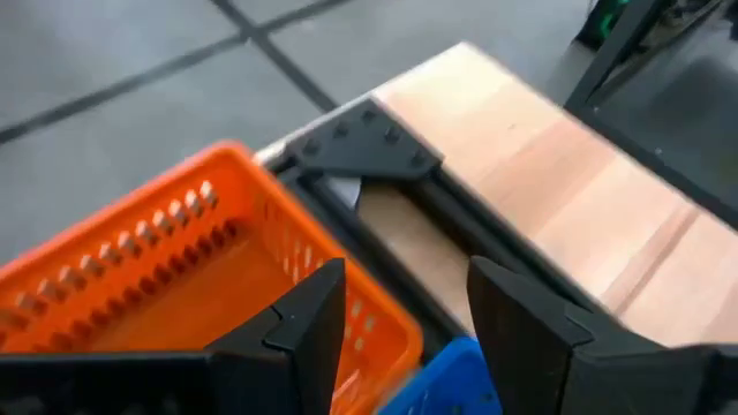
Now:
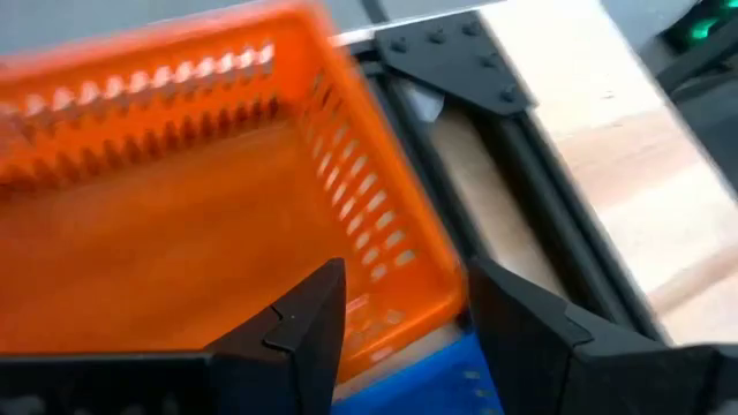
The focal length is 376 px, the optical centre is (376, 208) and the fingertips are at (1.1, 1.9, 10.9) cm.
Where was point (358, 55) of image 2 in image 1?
[276, 169]
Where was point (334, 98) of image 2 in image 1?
[272, 208]
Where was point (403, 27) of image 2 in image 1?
[310, 132]
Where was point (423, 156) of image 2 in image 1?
[356, 234]
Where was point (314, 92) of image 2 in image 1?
[258, 208]
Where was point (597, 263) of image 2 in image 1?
[548, 285]
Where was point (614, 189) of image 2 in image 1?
[541, 207]
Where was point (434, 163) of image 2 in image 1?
[367, 237]
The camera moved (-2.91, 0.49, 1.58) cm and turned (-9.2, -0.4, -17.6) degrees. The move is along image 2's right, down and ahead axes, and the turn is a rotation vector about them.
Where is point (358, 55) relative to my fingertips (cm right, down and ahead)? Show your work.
Same point in image 1: (276, 169)
Lens distortion: small
With the camera's turn undone = (276, 169) rotated by (9.2, 0.4, 17.6) degrees = (302, 78)
Parallax in x = 302 - 358 = -56 px
Pixels from centre = 302 - 376 = -74 px
Depth = (focal length * move right - pixels from centre * move ahead) / parallax = (376 * (-2.91) - (-74) * 1.58) / (-56) = (-1094.16 - (-116.92)) / (-56) = -977.24 / (-56) = 17.5 cm
Right of the camera = (x - centre x) * depth / focal length = (358 - 376) * 17.5 / 376 = -0.8 cm
Down from the camera = (y - centre y) * depth / focal length = (55 - 208) * 17.5 / 376 = -7.1 cm
From the fingertips = (right, down, depth) - fingertips = (-0.8, -7.1, 17.5) - (1.1, 1.9, 10.9) = (-1.9, -9.0, 6.6) cm
Between the fingers? no
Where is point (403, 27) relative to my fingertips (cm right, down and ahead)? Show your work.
Same point in image 1: (310, 132)
Lens distortion: small
With the camera's turn undone = (310, 132) rotated by (9.2, 0.4, 17.6) degrees = (346, 50)
Parallax in x = 346 - 403 = -57 px
Pixels from centre = 346 - 376 = -30 px
Depth = (focal length * move right - pixels from centre * move ahead) / parallax = (376 * (-2.91) - (-30) * 1.58) / (-57) = (-1094.16 - (-47.4)) / (-57) = -1046.76 / (-57) = 18.4 cm
Right of the camera = (x - centre x) * depth / focal length = (403 - 376) * 18.4 / 376 = 1.3 cm
Down from the camera = (y - centre y) * depth / focal length = (27 - 208) * 18.4 / 376 = -8.9 cm
From the fingertips = (right, down, depth) - fingertips = (1.3, -8.9, 18.4) - (1.1, 1.9, 10.9) = (0.2, -10.8, 7.5) cm
Between the fingers? no
